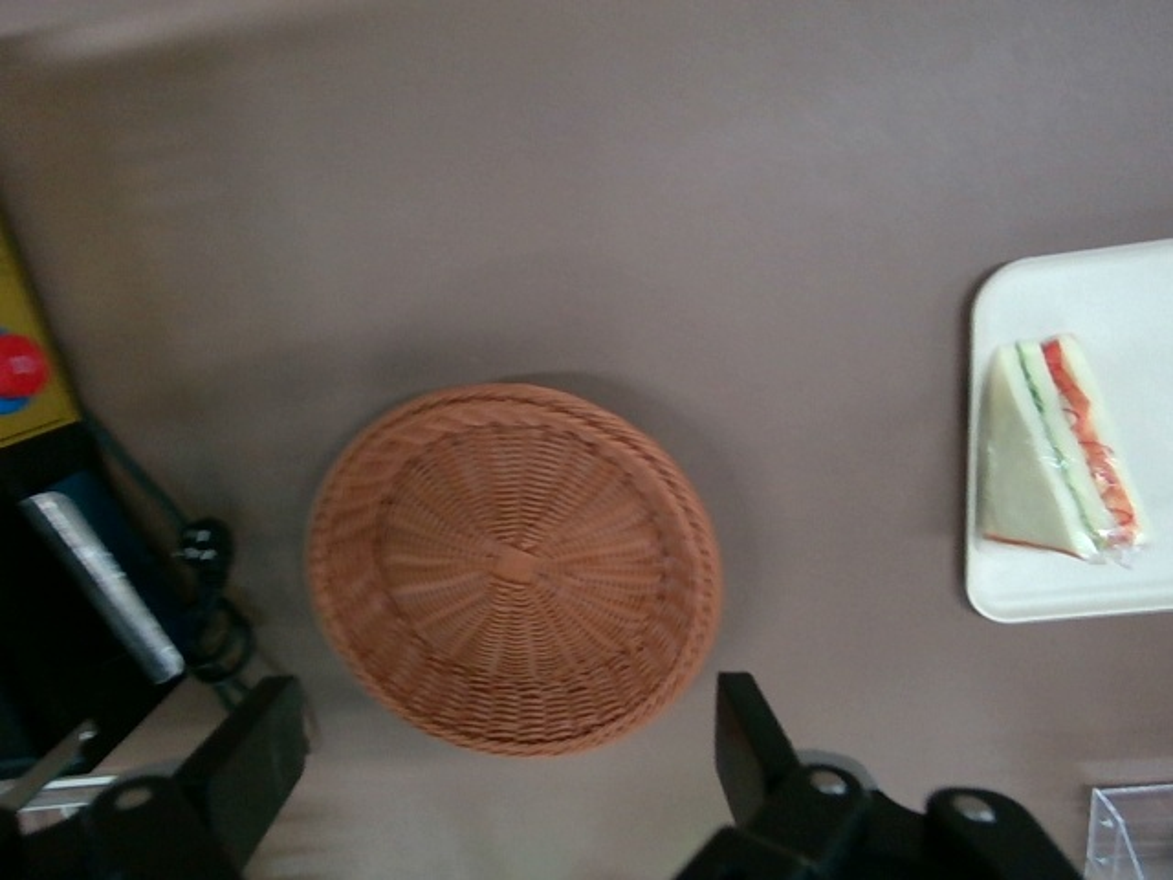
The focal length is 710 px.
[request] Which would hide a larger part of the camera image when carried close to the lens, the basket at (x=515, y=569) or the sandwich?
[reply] the basket
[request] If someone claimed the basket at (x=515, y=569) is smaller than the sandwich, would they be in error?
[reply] yes
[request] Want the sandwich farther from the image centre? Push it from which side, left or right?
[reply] left
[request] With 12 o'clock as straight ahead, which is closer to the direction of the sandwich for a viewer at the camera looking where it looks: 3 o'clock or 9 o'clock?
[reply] 3 o'clock
